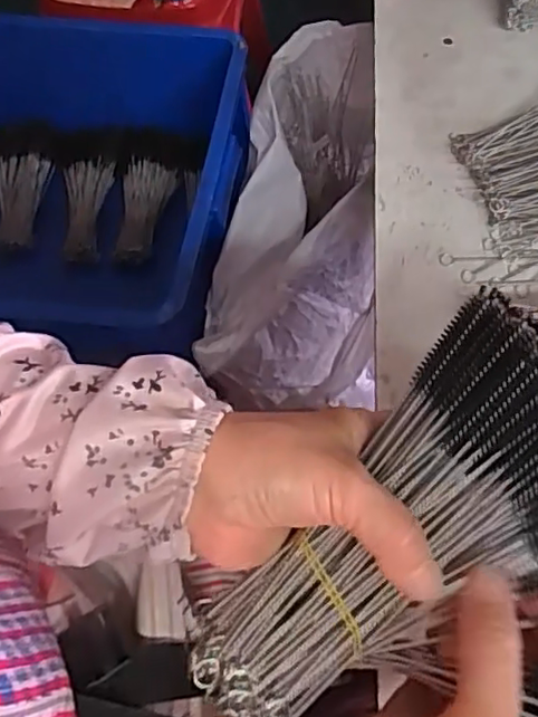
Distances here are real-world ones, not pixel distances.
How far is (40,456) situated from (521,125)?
1.300 feet

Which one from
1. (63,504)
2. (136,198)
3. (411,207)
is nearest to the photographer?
(63,504)

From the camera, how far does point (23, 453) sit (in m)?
0.295

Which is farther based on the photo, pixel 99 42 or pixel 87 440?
pixel 99 42

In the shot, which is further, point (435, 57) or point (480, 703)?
point (435, 57)

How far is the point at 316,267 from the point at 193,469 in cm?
42.9

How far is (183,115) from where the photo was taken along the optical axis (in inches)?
36.57

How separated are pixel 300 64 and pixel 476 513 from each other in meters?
0.677

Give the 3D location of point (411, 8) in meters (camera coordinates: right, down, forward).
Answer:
(0.130, -0.325, 0.552)

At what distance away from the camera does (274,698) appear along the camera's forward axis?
317mm

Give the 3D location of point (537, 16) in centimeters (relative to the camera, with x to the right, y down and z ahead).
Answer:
(23.3, -29.7, 50.4)

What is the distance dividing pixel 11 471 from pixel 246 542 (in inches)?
3.97

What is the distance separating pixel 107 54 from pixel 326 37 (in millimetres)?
299

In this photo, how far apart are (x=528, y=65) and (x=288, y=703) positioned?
484mm

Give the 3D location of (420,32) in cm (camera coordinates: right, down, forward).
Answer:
(13.3, -29.1, 53.5)

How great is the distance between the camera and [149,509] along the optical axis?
28.6cm

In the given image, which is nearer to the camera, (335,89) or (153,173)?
(335,89)

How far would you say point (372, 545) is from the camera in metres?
0.278

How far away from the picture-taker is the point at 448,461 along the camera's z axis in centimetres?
28.1

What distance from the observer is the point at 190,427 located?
279 mm

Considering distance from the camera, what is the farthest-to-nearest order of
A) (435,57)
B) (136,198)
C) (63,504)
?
(136,198) → (435,57) → (63,504)

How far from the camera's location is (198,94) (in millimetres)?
882

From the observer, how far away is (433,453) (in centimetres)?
28.3
